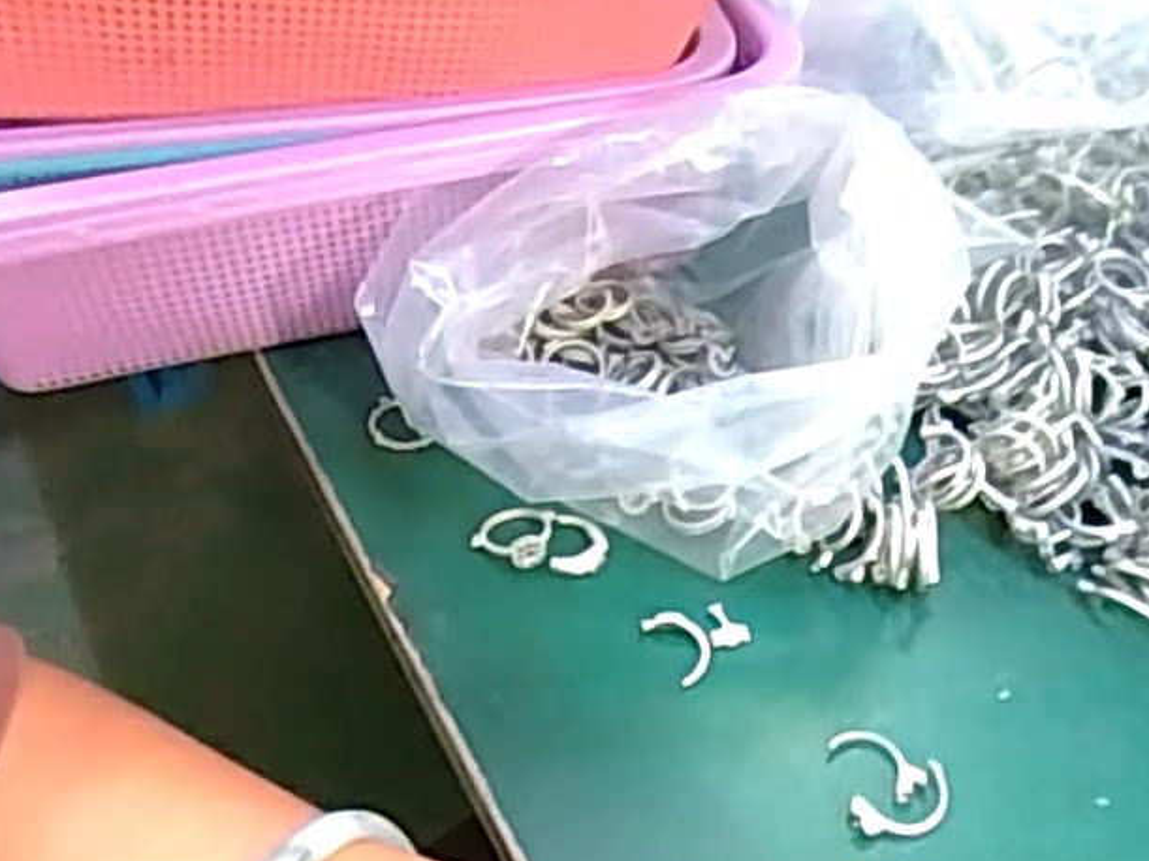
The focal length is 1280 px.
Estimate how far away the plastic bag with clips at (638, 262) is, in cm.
38.9
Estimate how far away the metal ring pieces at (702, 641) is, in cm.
35.7
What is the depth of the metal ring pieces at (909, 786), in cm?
32.5
